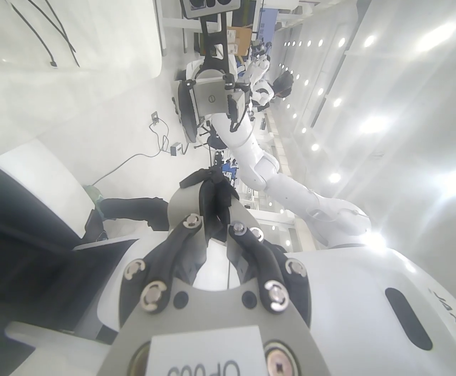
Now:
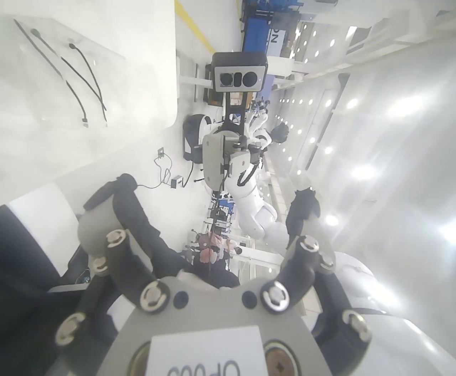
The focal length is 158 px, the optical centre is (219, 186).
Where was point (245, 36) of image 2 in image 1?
out of view
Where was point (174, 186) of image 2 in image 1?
[174, 154]
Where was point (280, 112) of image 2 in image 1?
[284, 60]
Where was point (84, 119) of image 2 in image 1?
[52, 63]
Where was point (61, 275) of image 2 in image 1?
[81, 237]
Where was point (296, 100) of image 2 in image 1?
[304, 42]
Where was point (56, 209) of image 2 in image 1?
[59, 177]
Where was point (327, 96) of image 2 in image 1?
[340, 33]
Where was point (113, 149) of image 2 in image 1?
[96, 102]
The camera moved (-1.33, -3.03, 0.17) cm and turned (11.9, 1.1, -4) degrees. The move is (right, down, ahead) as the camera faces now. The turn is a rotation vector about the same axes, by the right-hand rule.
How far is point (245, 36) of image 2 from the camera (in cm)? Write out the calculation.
Match in image 1: out of view, so can't triangulate
Depth ≈ 441.7 cm
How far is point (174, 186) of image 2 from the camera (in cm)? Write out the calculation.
Match in image 1: (174, 154)
Lens distortion: small
Corrected for the turn = (174, 154) rotated by (-11.9, -1.1, 4) degrees = (173, 184)
Disparity in y = 184 - 186 = -2 px, too small to triangulate
Depth ≈ 227.9 cm
